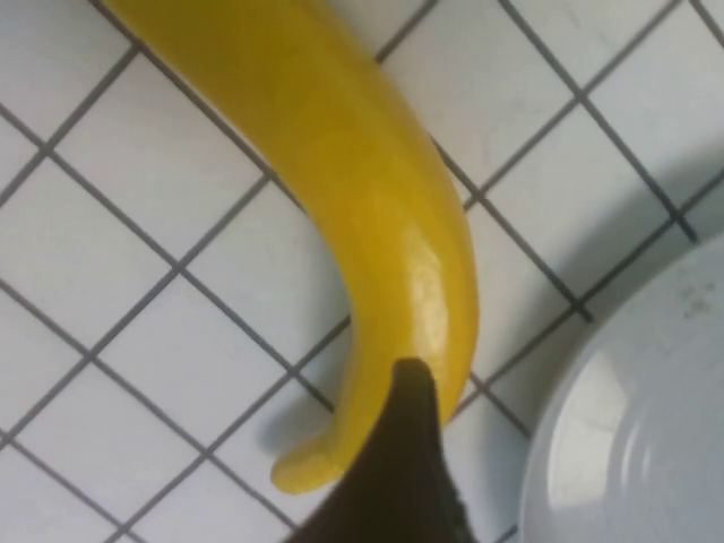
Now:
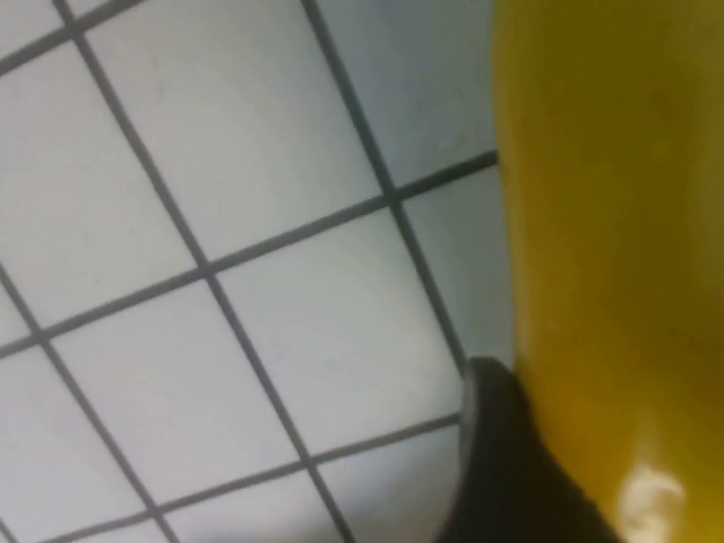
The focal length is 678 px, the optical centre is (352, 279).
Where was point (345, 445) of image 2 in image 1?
[185, 251]
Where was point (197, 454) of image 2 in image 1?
[85, 301]
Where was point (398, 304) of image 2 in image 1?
[168, 125]
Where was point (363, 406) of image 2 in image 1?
[182, 213]
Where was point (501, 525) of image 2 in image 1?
on the gripper
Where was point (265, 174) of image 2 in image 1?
[38, 65]
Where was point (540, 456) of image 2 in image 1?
on the gripper
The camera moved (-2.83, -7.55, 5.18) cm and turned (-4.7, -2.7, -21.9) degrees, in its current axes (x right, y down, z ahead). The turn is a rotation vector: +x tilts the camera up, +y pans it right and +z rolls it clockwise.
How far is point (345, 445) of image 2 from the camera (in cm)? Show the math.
Match in image 1: (185, 251)
Lens distortion: small
With the camera's turn undone = (185, 251) rotated by (4.7, 2.7, 21.9) degrees = (249, 142)
Parallax in y = 142 - 445 = -303 px
Pixels from centre = 142 - 279 = -137 px
Depth = (focal length · move down - pixels from centre · move ahead) / parallax = (678 · (-7.55) - (-137) · 5.18) / (-303) = (-5118.9 - (-709.66)) / (-303) = -4409.24 / (-303) = 14.6 cm
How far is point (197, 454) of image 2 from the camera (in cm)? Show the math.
Match in image 1: (85, 301)
Lens distortion: small
With the camera's turn undone = (85, 301) rotated by (4.7, 2.7, 21.9) degrees = (140, 153)
Parallax in y = 153 - 454 = -301 px
Pixels from centre = 153 - 279 = -126 px
Depth = (focal length · move down - pixels from centre · move ahead) / parallax = (678 · (-7.55) - (-126) · 5.18) / (-301) = (-5118.9 - (-652.68)) / (-301) = -4466.22 / (-301) = 14.8 cm
